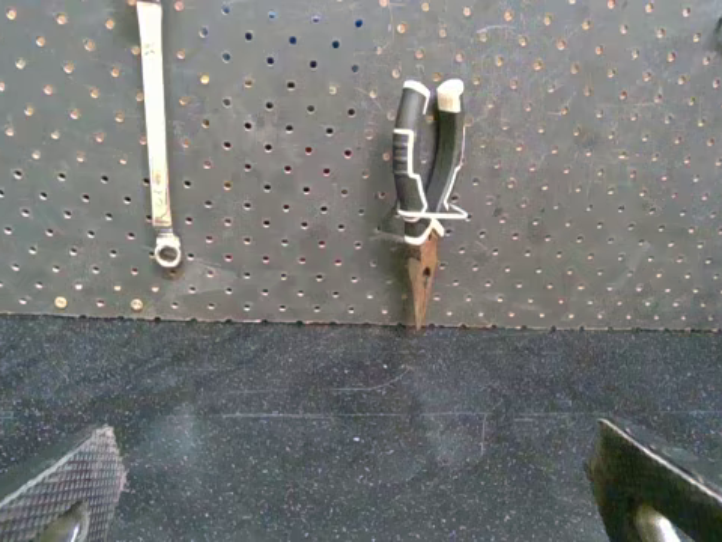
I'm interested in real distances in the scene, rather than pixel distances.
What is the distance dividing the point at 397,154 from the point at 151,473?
225 mm

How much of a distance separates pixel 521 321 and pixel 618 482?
1.042 ft

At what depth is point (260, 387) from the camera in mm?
308

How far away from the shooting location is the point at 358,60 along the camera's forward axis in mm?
296

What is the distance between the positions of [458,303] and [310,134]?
0.170 m

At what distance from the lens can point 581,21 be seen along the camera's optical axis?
0.302m

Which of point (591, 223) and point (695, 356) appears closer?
point (591, 223)

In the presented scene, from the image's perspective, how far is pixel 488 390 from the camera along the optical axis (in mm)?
333

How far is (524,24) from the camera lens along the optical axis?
29.8 cm

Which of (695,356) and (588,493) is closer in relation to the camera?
(588,493)

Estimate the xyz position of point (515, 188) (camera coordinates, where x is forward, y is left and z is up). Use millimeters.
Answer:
(346, -108, 57)

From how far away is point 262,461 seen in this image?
10.30 inches

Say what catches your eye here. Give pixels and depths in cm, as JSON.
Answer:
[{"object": "wrench", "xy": [154, 121], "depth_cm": 29.1}]

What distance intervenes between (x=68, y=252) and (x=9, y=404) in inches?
4.04

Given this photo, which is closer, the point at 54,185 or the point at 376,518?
the point at 376,518

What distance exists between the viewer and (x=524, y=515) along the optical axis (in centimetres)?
25.5

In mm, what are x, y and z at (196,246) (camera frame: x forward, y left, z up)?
(332, 114, 17)

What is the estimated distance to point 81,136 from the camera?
0.958 feet
